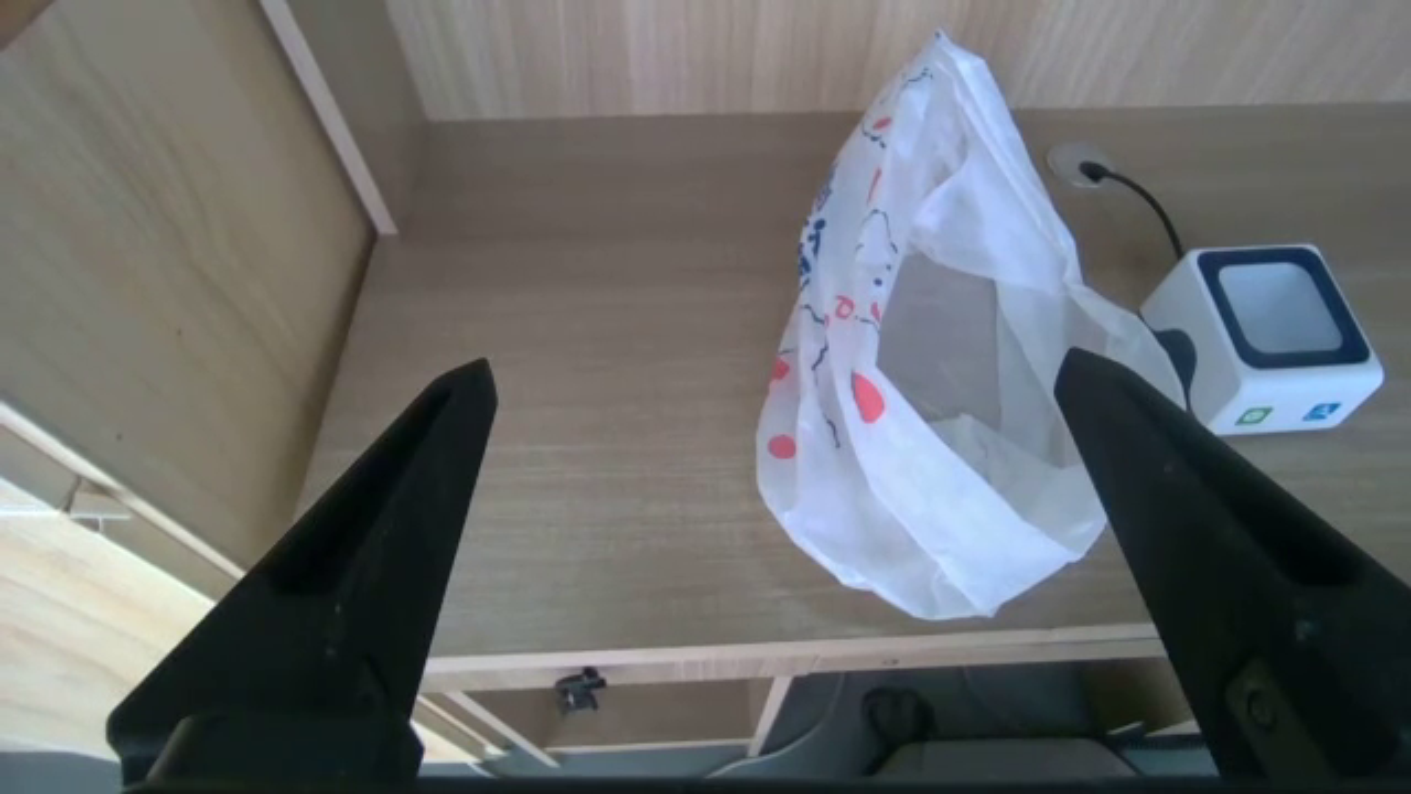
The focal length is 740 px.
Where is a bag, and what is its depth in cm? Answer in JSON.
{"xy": [938, 378], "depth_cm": 46.4}
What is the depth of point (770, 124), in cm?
61.2
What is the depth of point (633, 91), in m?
0.595
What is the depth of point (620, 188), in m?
0.567
